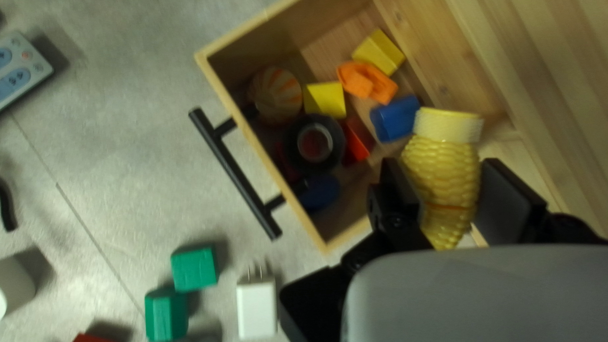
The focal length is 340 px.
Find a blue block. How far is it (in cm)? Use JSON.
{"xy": [395, 119], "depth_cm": 32.9}
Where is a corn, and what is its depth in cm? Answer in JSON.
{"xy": [444, 168], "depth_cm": 14.3}
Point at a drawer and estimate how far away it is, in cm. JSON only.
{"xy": [254, 142], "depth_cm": 22.3}
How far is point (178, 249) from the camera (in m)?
0.356
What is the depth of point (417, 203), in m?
0.121
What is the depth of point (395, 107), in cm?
33.0
